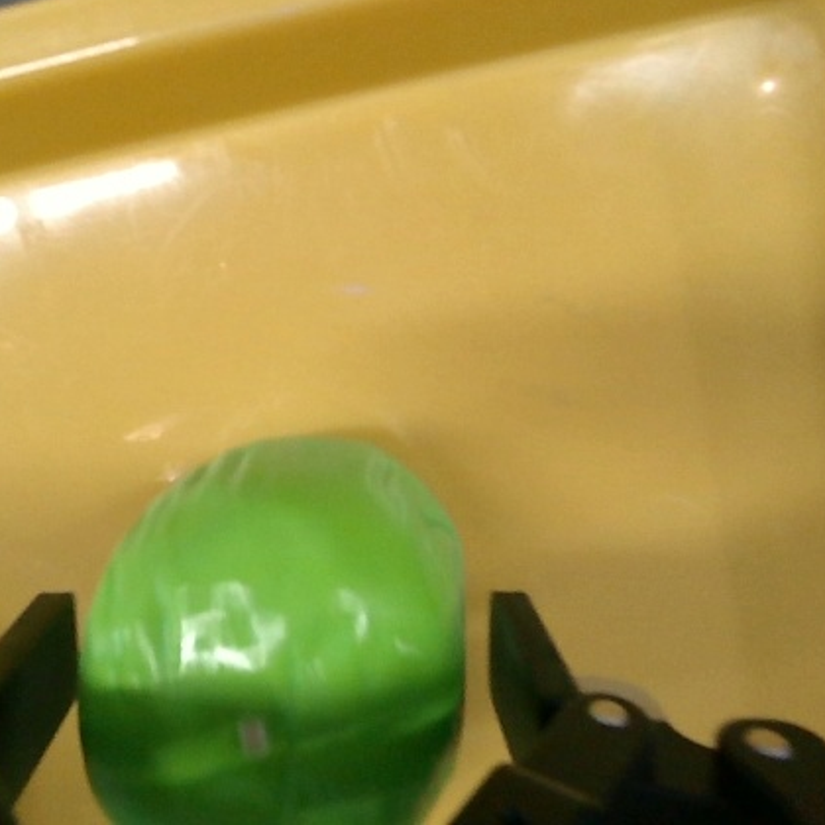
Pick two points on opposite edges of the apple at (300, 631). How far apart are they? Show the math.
Real span ≈ 6.2 cm
Edges: (85, 631), (464, 631)
Apparent span = 464 - 85 = 379 px
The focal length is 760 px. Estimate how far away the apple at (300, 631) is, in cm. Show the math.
Distance from the camera = focal length * real span / apparent span = 760 * 6.2 / 379 = 12.4 cm
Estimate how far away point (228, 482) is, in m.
0.130
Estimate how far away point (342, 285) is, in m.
0.170
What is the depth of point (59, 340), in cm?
17.4
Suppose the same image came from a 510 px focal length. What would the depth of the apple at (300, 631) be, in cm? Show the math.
Distance from the camera = focal length * real span / apparent span = 510 * 6.2 / 379 = 8.3 cm
